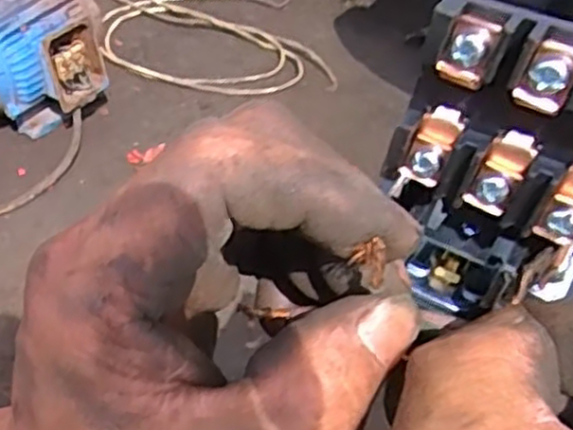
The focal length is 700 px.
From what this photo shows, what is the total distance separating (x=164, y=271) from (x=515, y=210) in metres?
0.074

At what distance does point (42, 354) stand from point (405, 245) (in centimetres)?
7.7

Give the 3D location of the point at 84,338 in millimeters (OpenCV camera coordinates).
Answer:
(-41, 25, 138)

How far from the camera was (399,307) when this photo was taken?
0.148m

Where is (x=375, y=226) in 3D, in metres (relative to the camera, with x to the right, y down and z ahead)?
(0.016, 0.003, 0.143)

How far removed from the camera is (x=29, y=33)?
0.980 meters

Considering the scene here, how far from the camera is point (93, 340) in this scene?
13.8cm

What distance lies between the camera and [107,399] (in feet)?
0.454

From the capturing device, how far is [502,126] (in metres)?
0.157

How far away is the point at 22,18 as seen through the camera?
981 mm

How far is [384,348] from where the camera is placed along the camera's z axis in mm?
147

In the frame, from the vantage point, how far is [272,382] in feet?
0.455

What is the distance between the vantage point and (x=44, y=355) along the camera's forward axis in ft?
0.452

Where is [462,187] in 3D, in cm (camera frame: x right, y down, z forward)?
(3.6, -0.5, 16.3)
